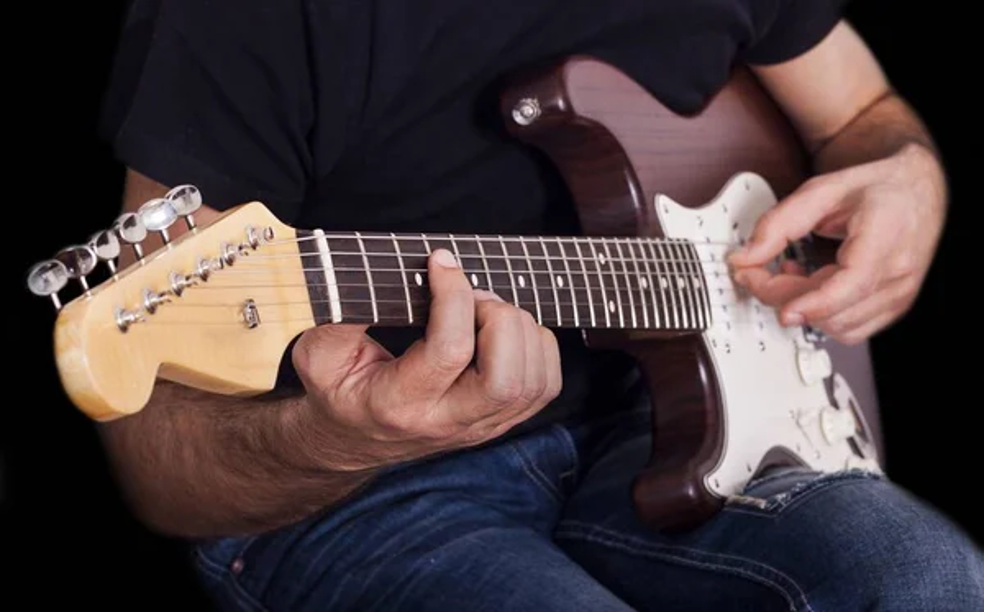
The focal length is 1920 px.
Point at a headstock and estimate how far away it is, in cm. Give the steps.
Location: (174, 304)
Edge pixels: (56, 337), (302, 271)
Apparent span = sqrt((302 - 56)^2 + (337 - 271)^2) = 255 px
Real span: about 18.5 cm
Depth = focal length * real span / apparent span = 1920 * 18.5 / 255 = 139.3 cm
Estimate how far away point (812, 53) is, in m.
2.076
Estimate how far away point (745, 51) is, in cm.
206.0
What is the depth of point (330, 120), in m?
1.703
